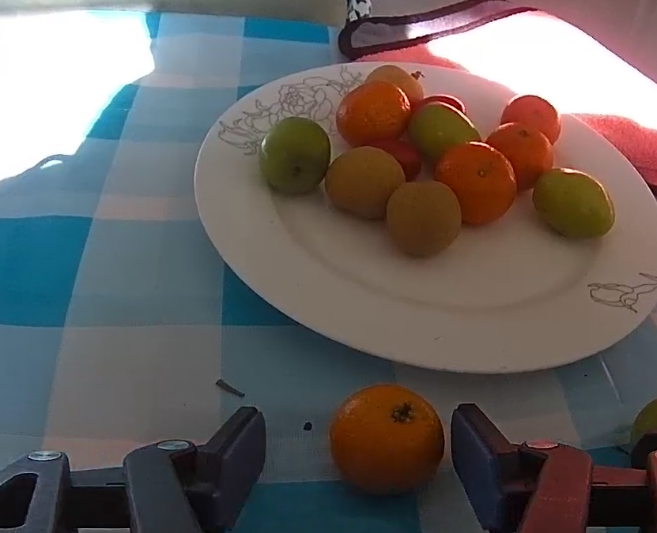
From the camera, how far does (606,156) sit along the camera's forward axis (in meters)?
0.27

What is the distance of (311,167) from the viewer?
228 millimetres

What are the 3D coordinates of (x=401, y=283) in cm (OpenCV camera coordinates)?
(2.6, 0.6, 21.0)

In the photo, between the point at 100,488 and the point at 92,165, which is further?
the point at 92,165

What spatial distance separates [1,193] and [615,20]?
5.467ft

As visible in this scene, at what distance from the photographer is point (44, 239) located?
0.22 m

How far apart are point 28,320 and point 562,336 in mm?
185

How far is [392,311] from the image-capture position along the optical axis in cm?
19.3

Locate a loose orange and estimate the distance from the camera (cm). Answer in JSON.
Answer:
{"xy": [387, 437], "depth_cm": 14.9}

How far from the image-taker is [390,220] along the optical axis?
8.30 inches

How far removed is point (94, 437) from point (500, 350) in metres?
0.13

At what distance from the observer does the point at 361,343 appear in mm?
177

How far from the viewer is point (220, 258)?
21.8 cm

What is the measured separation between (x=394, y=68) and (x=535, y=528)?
244 millimetres

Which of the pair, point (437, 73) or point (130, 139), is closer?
point (130, 139)

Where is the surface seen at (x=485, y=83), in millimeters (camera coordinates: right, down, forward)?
(86, -102, 308)

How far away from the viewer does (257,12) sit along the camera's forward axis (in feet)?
1.22

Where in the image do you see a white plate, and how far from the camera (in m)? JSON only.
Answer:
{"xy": [441, 317], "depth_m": 0.195}

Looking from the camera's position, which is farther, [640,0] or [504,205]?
[640,0]
